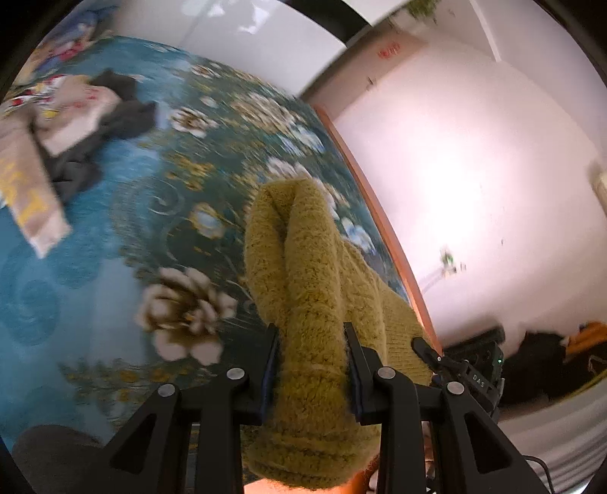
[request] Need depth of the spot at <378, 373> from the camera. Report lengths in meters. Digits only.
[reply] 0.07
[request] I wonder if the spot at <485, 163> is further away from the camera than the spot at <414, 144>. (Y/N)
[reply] N
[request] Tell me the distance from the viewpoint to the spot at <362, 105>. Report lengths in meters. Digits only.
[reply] 2.25
